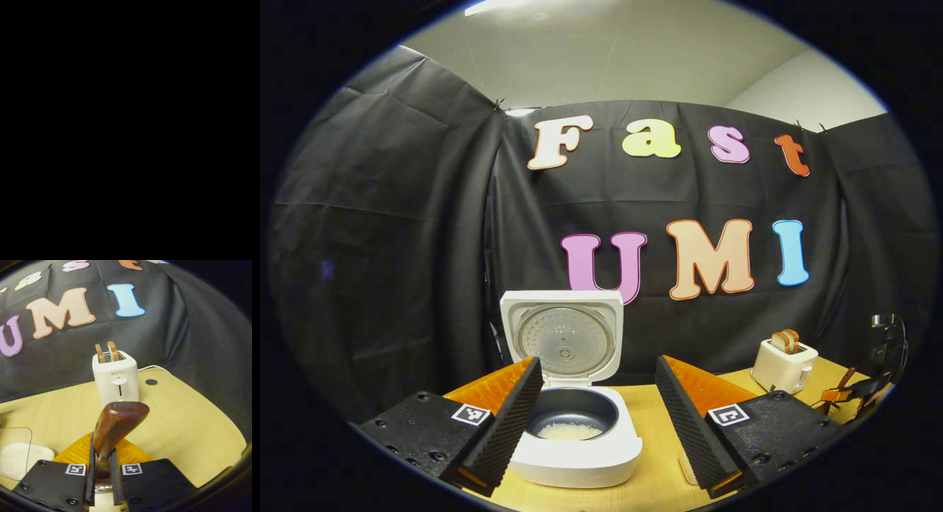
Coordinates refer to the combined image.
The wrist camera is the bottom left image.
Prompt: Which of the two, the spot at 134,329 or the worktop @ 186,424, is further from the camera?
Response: the spot at 134,329

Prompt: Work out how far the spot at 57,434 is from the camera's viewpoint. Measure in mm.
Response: 265 mm

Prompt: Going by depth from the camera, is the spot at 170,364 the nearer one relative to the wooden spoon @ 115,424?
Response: nope

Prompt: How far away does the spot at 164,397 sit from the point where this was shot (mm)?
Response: 393 mm

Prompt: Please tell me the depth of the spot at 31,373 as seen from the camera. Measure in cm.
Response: 50.4 cm

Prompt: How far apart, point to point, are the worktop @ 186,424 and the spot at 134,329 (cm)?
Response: 54.5 cm

